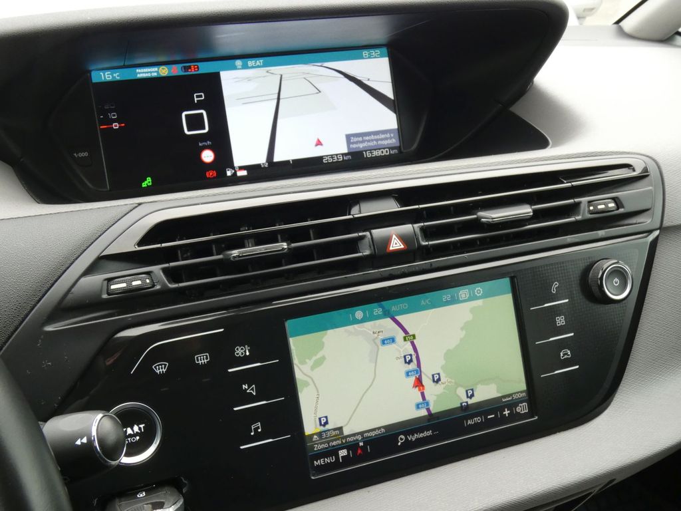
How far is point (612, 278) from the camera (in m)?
0.50
